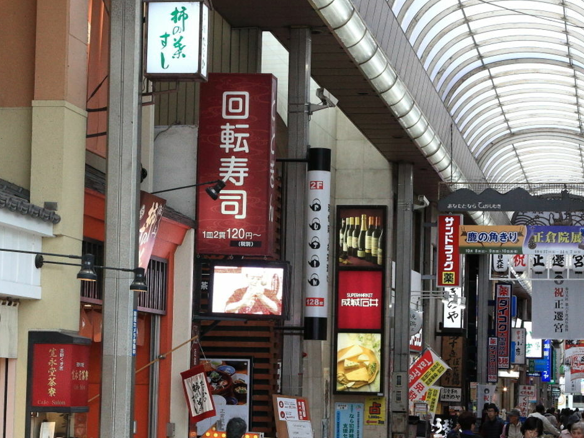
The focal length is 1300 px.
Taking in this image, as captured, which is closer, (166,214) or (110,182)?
(110,182)

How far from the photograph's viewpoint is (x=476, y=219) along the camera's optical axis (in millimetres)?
32358

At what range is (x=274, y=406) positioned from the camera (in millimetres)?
14094

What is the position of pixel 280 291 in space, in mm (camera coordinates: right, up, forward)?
(-124, -762, 13691)

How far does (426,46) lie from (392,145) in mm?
1938

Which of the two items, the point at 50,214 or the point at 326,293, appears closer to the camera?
the point at 50,214

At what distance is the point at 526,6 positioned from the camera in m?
22.6

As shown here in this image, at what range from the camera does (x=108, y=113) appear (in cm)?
968

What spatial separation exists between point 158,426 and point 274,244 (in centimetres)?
244

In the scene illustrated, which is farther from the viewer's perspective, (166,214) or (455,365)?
(455,365)

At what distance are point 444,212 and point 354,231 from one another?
4.08 metres

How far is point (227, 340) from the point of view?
1956cm

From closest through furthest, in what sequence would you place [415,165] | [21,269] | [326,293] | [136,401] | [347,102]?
[21,269] → [136,401] → [326,293] → [347,102] → [415,165]

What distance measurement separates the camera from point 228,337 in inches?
772

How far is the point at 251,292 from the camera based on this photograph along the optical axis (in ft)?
45.0

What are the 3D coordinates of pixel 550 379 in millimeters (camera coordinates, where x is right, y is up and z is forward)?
(11349, -7079, 57068)

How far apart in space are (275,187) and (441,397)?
1413 centimetres

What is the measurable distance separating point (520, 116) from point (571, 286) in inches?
341

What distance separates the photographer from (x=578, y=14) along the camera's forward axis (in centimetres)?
2236

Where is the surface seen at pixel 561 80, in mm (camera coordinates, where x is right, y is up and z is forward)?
(5700, 2931, 27725)

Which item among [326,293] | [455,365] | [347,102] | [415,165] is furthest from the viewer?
[455,365]

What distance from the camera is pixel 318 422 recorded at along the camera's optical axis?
19894 millimetres

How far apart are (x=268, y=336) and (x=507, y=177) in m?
22.2
